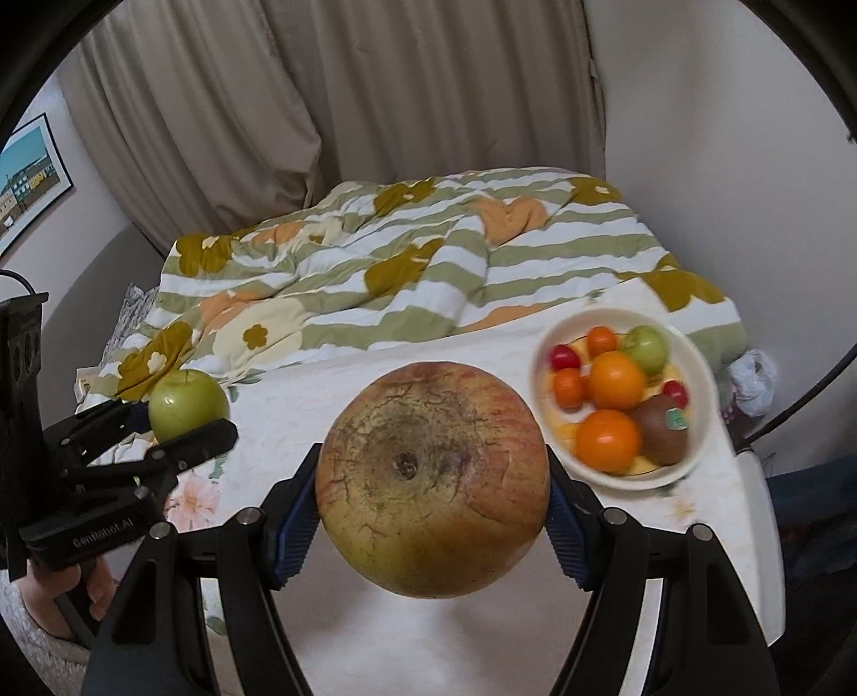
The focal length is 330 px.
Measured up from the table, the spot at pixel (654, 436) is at 4.1 centimetres.
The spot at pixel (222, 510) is 0.0 centimetres above the table.
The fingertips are 15.9 centimetres off the table.
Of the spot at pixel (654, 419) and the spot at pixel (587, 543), the spot at pixel (654, 419) is lower.
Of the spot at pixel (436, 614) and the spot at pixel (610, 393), the spot at pixel (436, 614) is lower.
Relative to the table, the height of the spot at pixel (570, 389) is 3.3 centimetres.
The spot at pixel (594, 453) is 4.5 centimetres above the table.
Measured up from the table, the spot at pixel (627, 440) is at 5.3 centimetres.
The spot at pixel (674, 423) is 4.8 centimetres above the table.
